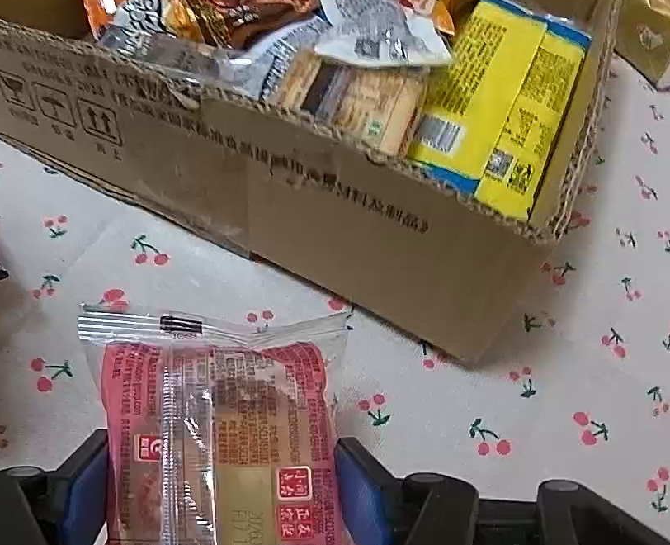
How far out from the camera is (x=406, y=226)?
186mm

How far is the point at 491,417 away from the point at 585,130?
109mm

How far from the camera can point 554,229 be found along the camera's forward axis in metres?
0.17

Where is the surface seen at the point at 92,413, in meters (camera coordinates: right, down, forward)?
(-0.084, 0.049, 0.199)

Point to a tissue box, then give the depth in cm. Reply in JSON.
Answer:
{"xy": [652, 11], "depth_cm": 33.7}

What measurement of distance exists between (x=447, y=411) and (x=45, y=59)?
197 mm

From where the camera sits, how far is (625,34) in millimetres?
364

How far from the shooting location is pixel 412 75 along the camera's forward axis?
0.811ft

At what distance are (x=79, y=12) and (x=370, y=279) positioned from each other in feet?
0.69

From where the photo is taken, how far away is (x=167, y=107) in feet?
0.63

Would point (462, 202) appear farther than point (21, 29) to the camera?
No

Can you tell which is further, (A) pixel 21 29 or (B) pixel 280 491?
(A) pixel 21 29

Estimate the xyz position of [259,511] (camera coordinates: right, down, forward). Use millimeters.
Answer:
(-15, 50, 121)

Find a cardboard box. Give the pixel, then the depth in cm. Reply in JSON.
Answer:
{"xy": [330, 201], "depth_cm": 19.3}

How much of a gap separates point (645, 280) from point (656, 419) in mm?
71

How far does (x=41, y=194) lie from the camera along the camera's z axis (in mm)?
249

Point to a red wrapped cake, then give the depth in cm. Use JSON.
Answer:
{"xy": [220, 466], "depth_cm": 12.4}

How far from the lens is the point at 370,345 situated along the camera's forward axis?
23.0 centimetres

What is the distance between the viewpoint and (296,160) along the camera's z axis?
18.6cm
